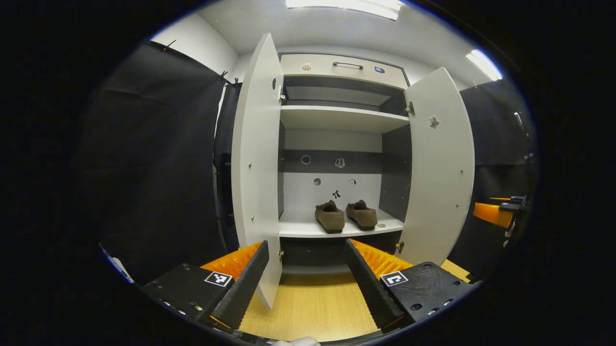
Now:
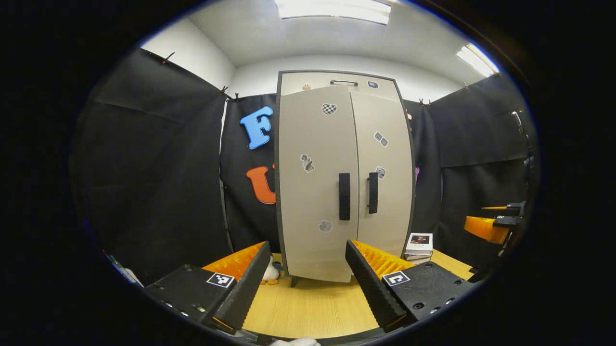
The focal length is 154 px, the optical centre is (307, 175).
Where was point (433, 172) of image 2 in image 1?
hidden
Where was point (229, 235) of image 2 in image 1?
[220, 224]
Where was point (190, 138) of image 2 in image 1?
[184, 122]
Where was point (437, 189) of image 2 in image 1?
hidden
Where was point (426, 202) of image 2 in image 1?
hidden
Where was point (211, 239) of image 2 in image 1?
[201, 228]
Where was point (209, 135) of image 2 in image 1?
[204, 119]
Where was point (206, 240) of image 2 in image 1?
[196, 228]
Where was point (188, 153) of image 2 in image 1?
[181, 137]
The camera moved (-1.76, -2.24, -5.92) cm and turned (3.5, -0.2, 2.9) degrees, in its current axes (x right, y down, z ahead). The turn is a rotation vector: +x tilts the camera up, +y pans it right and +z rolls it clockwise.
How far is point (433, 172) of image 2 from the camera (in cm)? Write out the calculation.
Same point in image 1: hidden, so can't triangulate
Estimated depth ≈ 94.3 cm
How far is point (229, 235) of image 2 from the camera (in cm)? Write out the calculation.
Same point in image 1: (220, 224)
Lens distortion: too large to triangulate
Estimated depth ≈ 105.0 cm
